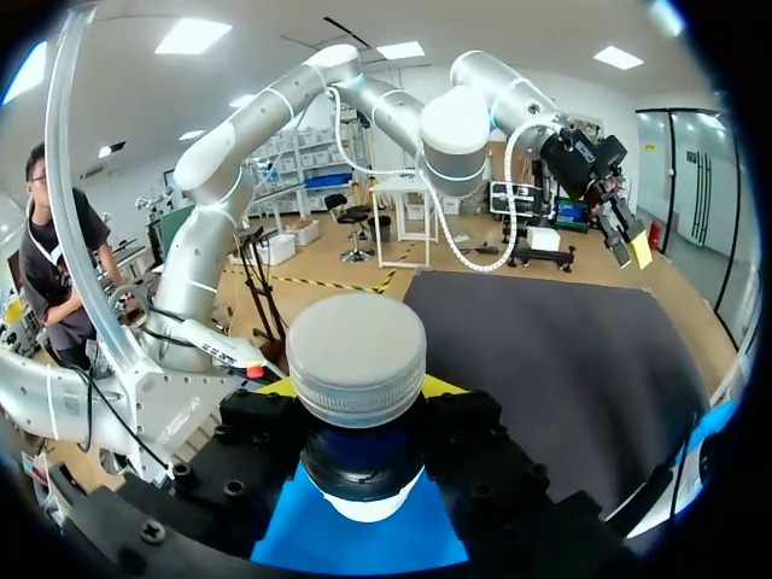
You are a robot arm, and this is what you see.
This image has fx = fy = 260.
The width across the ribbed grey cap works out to 0.042 m.
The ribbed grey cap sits 0.071 m from the camera.
